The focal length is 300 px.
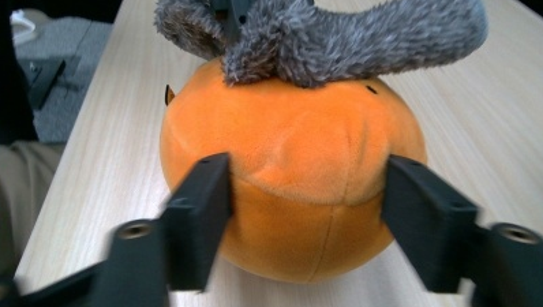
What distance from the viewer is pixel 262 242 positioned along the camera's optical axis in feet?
0.295

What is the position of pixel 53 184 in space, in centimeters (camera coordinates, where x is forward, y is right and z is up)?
(18.2, -13.3, -1.9)

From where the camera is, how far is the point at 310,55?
0.093 meters

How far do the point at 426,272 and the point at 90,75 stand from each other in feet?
4.710

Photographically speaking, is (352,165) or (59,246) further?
(59,246)

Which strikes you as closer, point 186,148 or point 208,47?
point 186,148

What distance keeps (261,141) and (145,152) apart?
5.69 inches

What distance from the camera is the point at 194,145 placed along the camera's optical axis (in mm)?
94

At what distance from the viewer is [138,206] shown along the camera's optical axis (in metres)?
0.180

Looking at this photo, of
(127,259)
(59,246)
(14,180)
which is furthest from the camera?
(14,180)

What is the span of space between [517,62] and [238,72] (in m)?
0.411

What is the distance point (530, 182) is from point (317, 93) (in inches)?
9.22

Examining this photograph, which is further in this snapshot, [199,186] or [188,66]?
[188,66]

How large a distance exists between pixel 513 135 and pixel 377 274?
0.665ft

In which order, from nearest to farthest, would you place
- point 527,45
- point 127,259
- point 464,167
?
point 127,259, point 464,167, point 527,45

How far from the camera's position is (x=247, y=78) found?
0.099 meters

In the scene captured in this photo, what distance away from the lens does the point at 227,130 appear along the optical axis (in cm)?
9.2

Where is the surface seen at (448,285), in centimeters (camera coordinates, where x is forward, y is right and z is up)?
(7.1, 4.3, -3.2)

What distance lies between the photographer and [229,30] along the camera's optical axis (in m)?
0.116

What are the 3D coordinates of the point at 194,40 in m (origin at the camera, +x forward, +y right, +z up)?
(0.146, -0.038, 0.056)

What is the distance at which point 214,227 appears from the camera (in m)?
0.076

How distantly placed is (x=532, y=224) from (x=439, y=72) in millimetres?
177

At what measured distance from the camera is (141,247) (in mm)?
58
